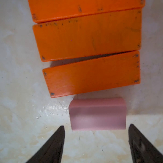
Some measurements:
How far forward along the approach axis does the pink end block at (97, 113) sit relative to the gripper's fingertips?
That'd be 0.6cm.

